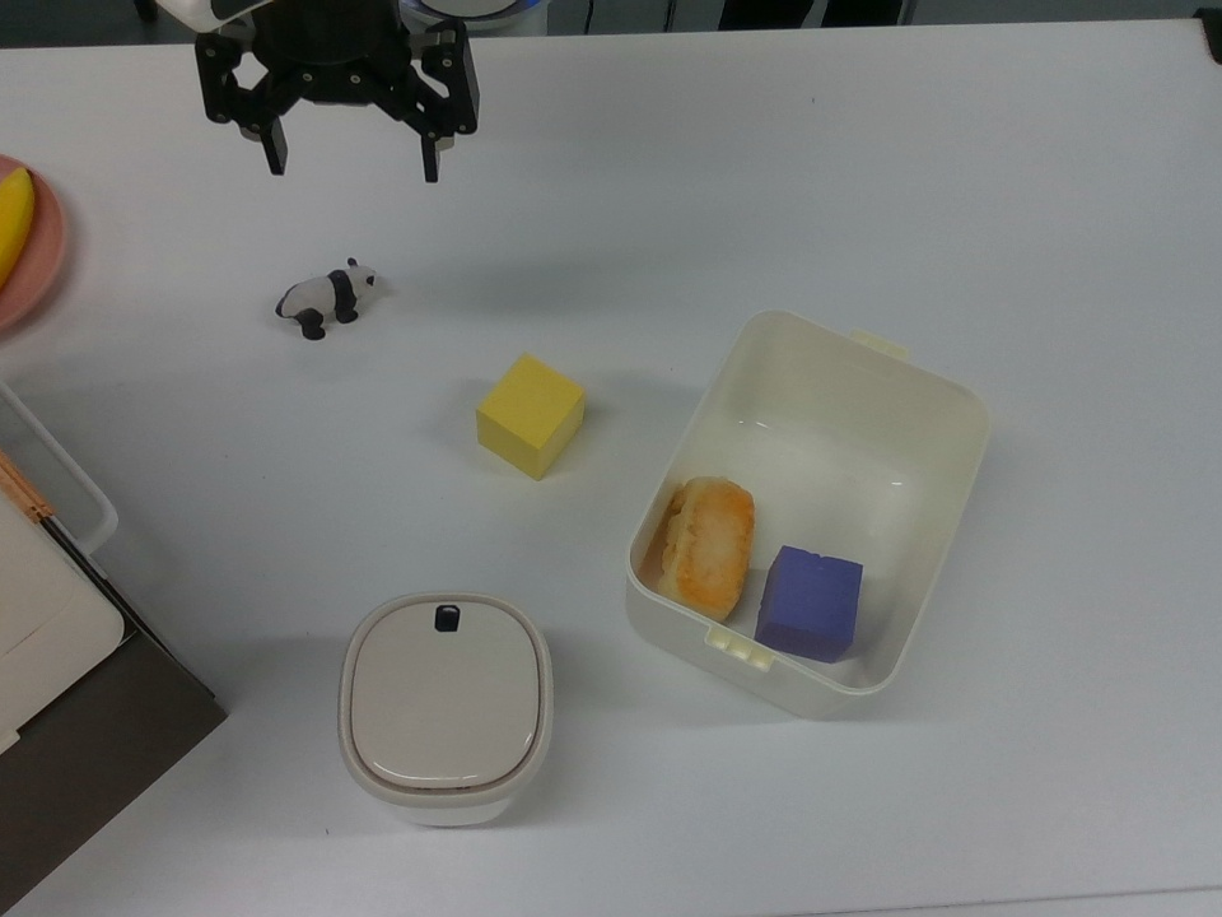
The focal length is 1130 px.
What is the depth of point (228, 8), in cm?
49.5
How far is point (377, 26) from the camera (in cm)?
56.0
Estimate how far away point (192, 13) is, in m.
0.48
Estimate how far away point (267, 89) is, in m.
0.62
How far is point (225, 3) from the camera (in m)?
0.49
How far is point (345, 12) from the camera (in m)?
0.54
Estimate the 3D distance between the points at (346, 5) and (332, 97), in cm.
8.9
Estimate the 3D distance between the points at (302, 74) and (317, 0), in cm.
7.1
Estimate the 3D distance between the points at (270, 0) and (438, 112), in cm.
12.6
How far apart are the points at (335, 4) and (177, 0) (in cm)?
8.1
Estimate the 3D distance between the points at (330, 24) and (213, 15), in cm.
6.7
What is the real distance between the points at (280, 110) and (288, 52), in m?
0.07
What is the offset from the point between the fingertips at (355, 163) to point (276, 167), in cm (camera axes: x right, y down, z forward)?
-4.5, 0.5, -1.1
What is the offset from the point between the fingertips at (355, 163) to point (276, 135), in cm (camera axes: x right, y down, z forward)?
-4.2, -1.1, -2.2
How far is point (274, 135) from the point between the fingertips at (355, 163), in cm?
5.1
